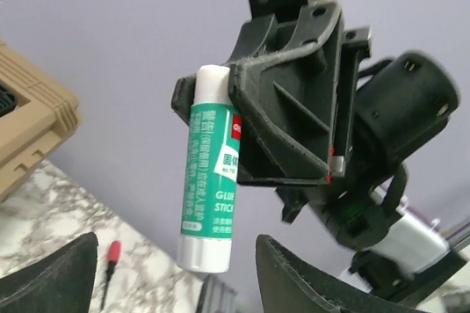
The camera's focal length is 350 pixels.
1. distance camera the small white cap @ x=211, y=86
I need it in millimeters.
approx. 121 mm
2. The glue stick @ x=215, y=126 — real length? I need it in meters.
approx. 0.073 m
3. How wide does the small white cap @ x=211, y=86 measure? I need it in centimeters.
approx. 1.1 cm
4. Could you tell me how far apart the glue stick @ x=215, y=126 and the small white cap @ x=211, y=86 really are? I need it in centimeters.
approx. 1.4 cm
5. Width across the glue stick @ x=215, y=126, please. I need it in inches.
approx. 0.7 in
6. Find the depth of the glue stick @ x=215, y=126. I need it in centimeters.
approx. 12.0 cm
